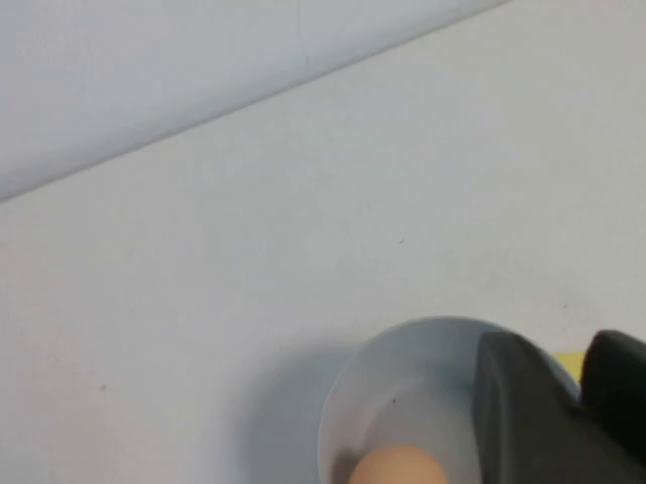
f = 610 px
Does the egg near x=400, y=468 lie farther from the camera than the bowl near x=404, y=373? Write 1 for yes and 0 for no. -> 0
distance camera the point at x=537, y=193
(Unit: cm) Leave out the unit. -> 40.8
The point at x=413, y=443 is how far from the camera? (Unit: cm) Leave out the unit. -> 32.1
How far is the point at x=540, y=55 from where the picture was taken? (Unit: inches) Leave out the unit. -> 19.0
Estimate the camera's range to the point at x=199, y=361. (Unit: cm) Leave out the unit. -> 36.1
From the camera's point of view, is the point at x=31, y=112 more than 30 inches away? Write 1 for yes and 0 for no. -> 0
